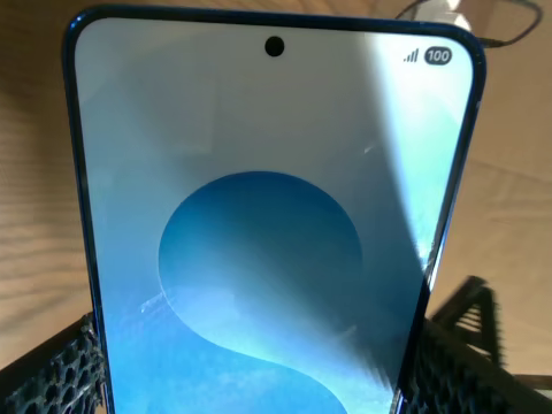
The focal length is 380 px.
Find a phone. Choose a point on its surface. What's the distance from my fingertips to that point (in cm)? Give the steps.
Where the fingertips would meet: pixel (253, 339), depth: about 9.5 cm
Phone: pixel (270, 127), depth: about 7.0 cm
Ahead = object depth - fingertip depth = 7.0 - 9.5 = -2.5 cm
Right of the fingertips: about 0.4 cm
Down from the fingertips: about -4.9 cm
Straight-line distance = sqrt(ahead^2 + right^2 + down^2) = sqrt((-2.5)^2 + 0.4^2 + (-4.9)^2) = 5.5 cm
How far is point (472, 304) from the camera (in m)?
0.31
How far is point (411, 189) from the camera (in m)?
0.07
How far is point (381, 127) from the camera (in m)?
0.07
